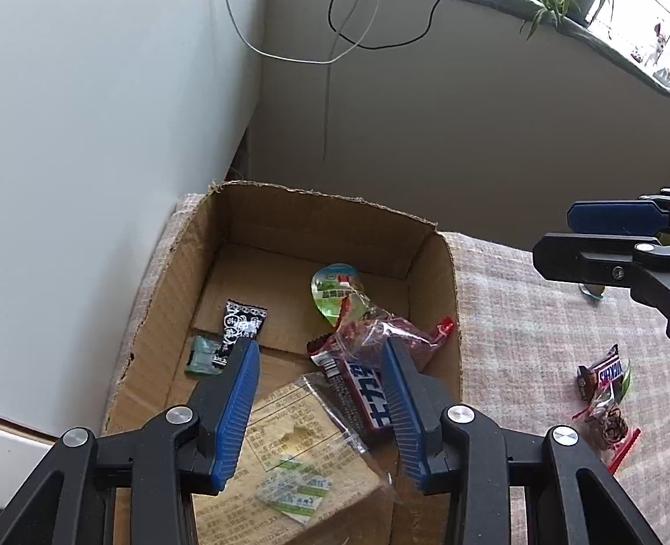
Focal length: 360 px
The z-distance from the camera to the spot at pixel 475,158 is twenty-six inches.
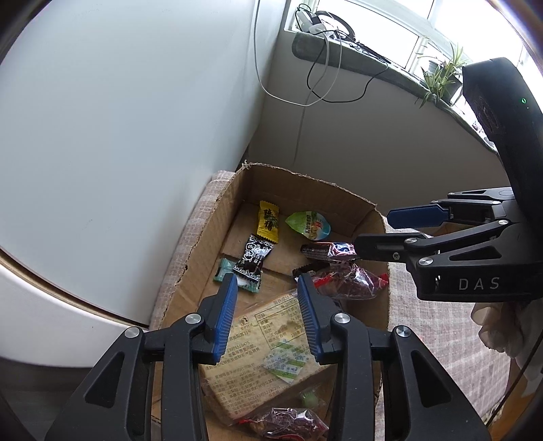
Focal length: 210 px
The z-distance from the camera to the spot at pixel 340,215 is ten inches.
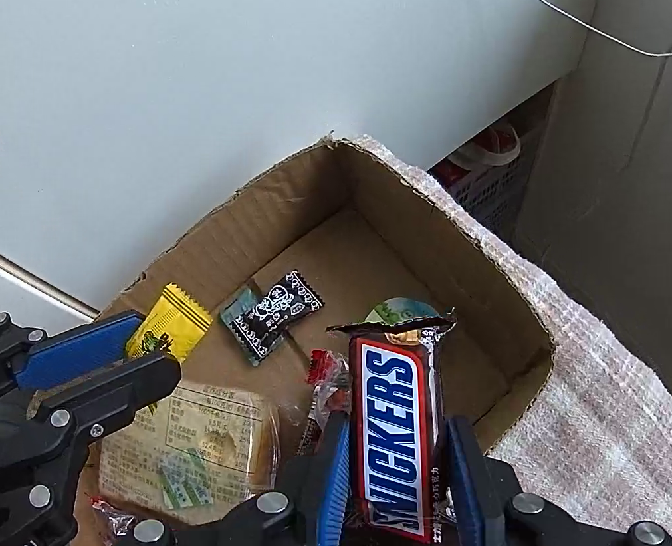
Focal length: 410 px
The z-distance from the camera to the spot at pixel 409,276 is nine inches.
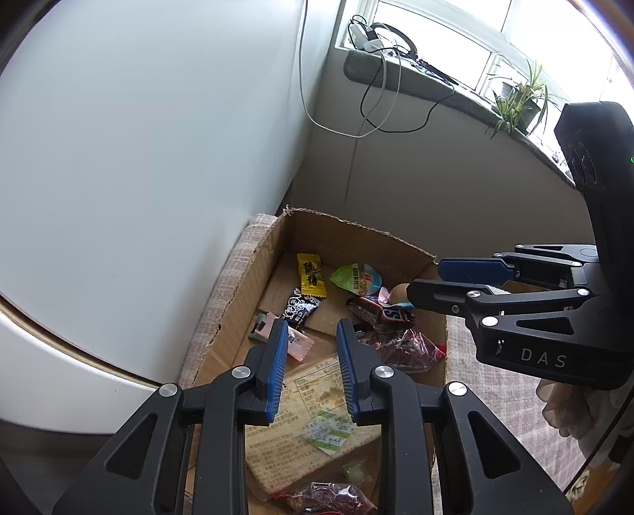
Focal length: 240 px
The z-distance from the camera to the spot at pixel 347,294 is ten inches.
